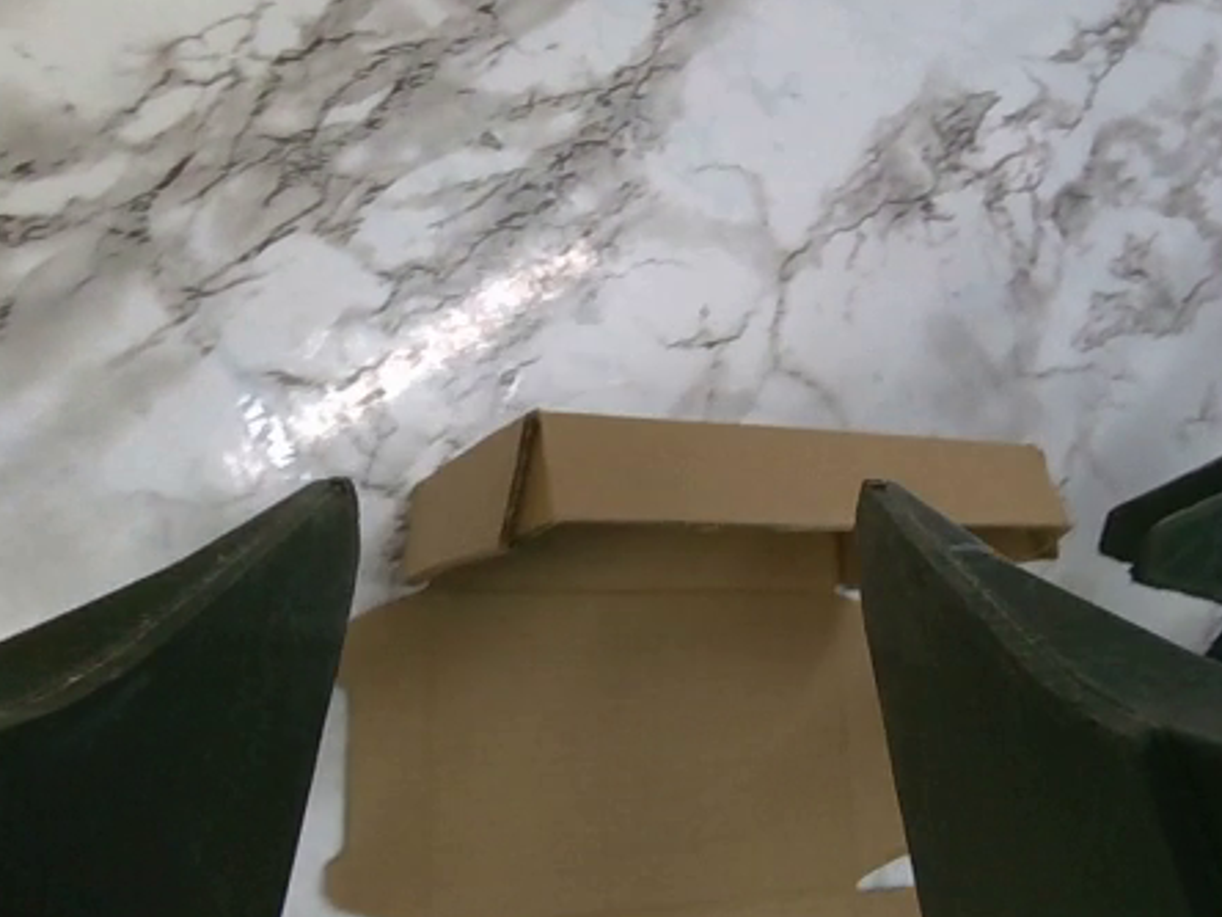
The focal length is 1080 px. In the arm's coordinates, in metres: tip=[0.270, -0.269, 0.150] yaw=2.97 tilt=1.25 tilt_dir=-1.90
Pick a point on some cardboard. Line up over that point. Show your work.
Cardboard: at (620, 777)
Where the gripper would land: (389, 611)
Gap right in the picture ~ 0.063 m
Gap up in the picture ~ -0.039 m
Picture right, in the arm's axes = (cos(yaw), sin(yaw)) = (cos(2.97), sin(2.97)) = (-0.985, 0.171)
Picture up, in the arm's axes = (-sin(yaw), cos(yaw)) = (-0.171, -0.985)
Move = gap right * picture right + gap up * picture up = 0.063 * (-0.985, 0.171) + (-0.039) * (-0.171, -0.985) = (-0.055, 0.049) m
Target = tip + move = (0.270, -0.269) + (-0.055, 0.049) = (0.215, -0.220) m
Distance to move = sqrt((-0.055)**2 + 0.049**2) = 0.074 m
Lined up already (within 0.02 m)? 0.074 >= 0.02, so no
